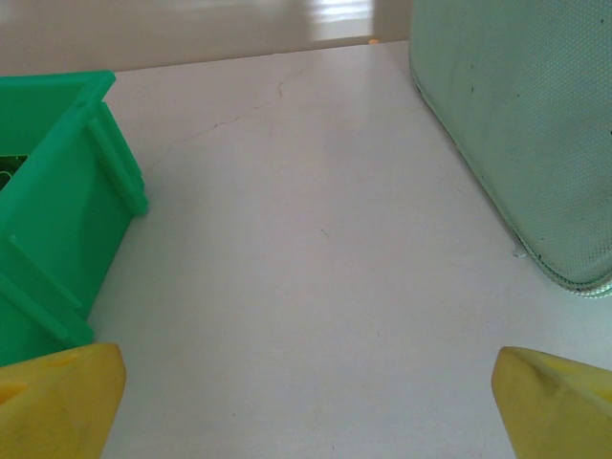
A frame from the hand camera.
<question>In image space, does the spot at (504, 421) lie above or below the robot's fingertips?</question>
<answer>The spot at (504, 421) appears below the robot's fingertips in the image.</answer>
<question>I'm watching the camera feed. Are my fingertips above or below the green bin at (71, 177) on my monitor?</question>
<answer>The fingertips appear below the green bin at (71, 177) in the photo.</answer>
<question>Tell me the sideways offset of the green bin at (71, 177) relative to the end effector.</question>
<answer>109 mm to the left, roughly.</answer>
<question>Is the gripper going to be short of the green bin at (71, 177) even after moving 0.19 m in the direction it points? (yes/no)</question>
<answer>No</answer>
